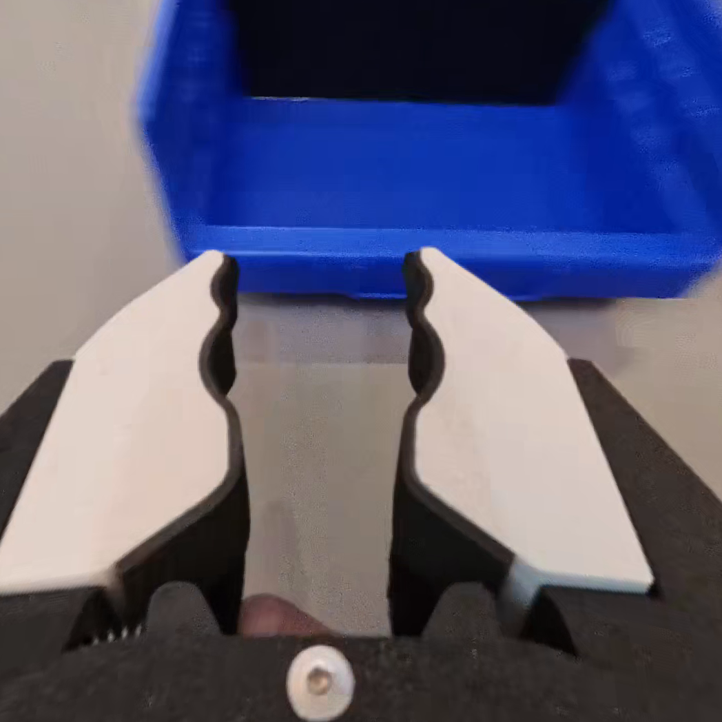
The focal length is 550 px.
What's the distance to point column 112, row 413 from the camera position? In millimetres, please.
81 mm.

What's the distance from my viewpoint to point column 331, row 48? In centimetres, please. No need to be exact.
28 cm.

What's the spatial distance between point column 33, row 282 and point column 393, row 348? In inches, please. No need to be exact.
6 in.

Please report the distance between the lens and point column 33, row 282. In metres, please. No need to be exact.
0.24 m.

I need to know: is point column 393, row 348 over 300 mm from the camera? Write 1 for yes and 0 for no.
0

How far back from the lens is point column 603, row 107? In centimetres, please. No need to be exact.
28 cm.

